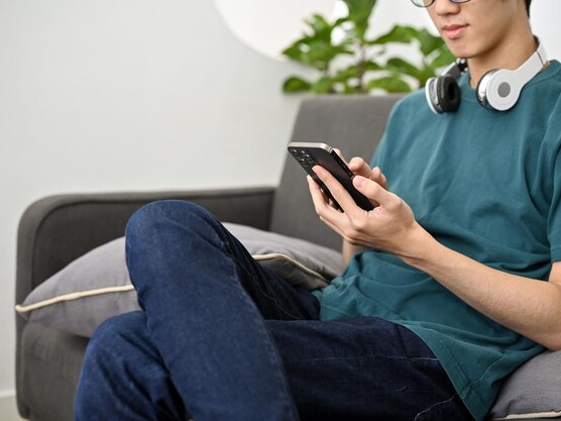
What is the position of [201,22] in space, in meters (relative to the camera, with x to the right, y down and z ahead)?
(-0.25, -0.59, 2.62)

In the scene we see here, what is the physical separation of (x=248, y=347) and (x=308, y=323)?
18 centimetres

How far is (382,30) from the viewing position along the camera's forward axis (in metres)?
3.01

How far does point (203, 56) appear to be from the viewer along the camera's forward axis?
8.64ft

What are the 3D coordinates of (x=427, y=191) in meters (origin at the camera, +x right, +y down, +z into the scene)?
(0.24, -0.03, 1.37)

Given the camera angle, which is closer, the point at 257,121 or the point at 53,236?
the point at 53,236

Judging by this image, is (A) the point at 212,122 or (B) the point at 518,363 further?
(A) the point at 212,122

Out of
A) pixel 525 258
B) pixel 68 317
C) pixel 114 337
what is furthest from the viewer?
pixel 68 317

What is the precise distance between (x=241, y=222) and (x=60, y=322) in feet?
2.07

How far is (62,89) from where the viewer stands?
7.79 ft

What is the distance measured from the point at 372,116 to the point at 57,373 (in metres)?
0.88

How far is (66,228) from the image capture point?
1822mm

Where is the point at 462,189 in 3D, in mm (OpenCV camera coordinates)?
(294, -34, 1335)

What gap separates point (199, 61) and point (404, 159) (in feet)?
4.19

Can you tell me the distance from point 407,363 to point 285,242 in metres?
0.53

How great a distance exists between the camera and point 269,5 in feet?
9.48

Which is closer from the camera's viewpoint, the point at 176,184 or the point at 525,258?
the point at 525,258

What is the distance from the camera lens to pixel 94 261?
61.9 inches

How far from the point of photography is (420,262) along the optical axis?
117 centimetres

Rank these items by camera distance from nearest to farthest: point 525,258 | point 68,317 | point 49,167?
point 525,258 < point 68,317 < point 49,167

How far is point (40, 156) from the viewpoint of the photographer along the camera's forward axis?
2.36m

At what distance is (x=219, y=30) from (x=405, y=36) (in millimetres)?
592

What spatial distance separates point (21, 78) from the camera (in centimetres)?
230
